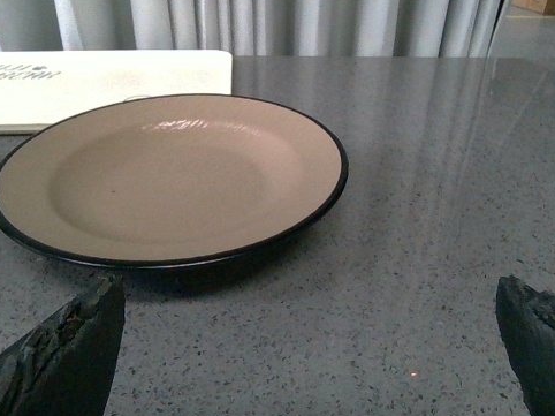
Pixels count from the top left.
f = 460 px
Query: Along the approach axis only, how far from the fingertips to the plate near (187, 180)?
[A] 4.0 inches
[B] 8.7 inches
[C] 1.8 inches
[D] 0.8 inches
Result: [B] 8.7 inches
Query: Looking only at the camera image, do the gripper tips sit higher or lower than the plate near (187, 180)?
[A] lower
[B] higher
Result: [A] lower
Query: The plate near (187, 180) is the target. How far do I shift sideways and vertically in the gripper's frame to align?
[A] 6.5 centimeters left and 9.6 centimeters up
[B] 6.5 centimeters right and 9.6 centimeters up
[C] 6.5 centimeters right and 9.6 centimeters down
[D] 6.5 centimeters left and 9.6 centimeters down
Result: [D] 6.5 centimeters left and 9.6 centimeters down
